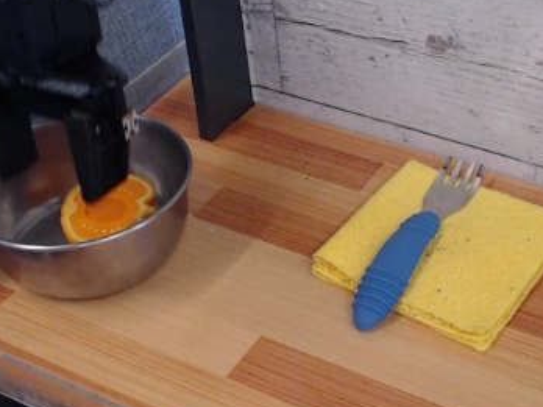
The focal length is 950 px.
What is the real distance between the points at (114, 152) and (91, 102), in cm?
3.7
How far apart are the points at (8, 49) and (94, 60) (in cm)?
3.6
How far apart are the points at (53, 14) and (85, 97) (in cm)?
3.7
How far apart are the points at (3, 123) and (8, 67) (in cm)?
4.7
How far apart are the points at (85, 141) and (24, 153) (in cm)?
7.1
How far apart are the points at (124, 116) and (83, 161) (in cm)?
3.0
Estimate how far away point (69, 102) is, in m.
0.438
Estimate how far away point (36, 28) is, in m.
0.412
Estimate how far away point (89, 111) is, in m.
0.424
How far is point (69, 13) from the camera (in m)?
0.427
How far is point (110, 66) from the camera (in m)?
0.427
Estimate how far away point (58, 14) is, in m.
0.421
